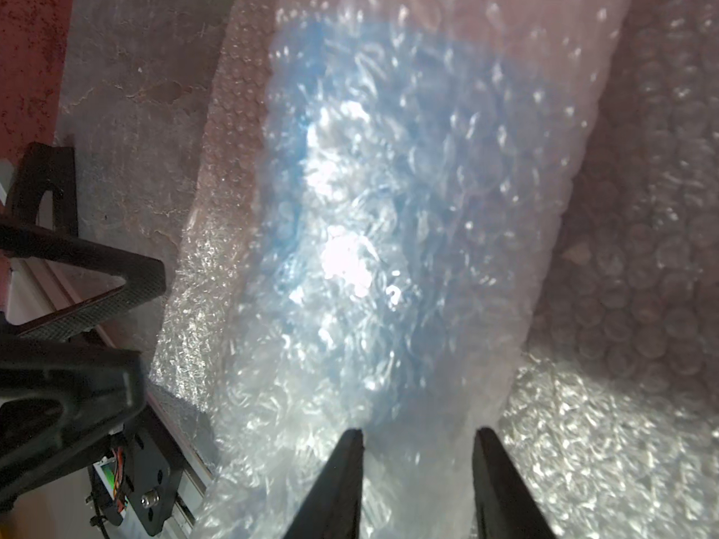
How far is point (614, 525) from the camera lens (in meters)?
0.125

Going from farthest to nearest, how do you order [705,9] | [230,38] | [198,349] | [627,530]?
[198,349]
[230,38]
[627,530]
[705,9]

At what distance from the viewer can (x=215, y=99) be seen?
10.10 inches

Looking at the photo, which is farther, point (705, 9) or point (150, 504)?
point (150, 504)

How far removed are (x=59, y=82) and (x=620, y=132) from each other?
0.606 m

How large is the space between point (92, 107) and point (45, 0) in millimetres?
185

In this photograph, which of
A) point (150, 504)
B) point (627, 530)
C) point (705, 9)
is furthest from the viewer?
point (150, 504)

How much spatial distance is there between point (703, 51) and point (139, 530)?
0.454 metres

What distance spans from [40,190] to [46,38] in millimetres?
198

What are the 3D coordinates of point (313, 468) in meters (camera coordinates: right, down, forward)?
(-0.015, 0.065, 0.140)

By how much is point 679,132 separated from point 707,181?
17 mm

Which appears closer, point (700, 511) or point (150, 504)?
point (700, 511)

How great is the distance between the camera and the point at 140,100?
1.049 ft

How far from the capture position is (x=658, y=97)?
0.105 metres

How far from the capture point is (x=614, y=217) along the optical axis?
116 millimetres

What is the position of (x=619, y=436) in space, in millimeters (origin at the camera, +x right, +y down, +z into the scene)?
(90, 54, 121)

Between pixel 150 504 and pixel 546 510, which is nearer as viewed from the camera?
pixel 546 510

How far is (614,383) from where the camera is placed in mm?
121

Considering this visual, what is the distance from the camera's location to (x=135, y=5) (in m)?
0.318

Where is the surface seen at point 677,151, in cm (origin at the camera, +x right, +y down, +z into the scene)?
(10.1, -3.5, 10.4)

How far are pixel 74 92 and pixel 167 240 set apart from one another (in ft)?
0.720

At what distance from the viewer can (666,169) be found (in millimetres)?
106

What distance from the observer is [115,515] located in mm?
361
